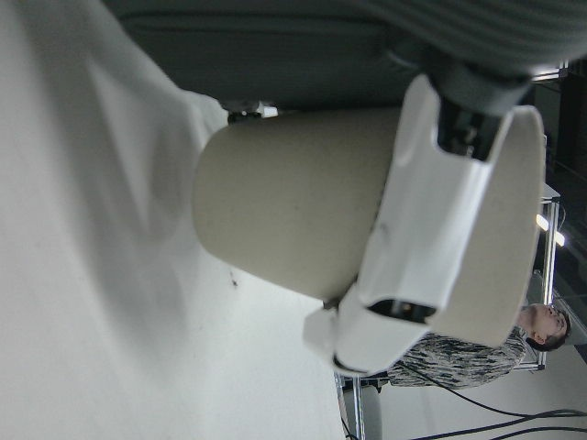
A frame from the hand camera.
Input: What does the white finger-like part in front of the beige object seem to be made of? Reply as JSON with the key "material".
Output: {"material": "plastic"}
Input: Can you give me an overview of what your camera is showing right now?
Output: A smooth beige object is close to the camera, with a white gripper part across it and dark grey parts above. A pale surface fills the left side. On the right, a person appears sideways in the background near some metal framing and black cables.
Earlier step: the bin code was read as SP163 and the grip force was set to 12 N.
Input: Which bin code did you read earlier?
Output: The bin code I read earlier was SP163.
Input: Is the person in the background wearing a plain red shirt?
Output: No, the person's top is patterned in dark and light tones, not plain red.
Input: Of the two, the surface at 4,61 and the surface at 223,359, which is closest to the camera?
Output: the surface at 4,61
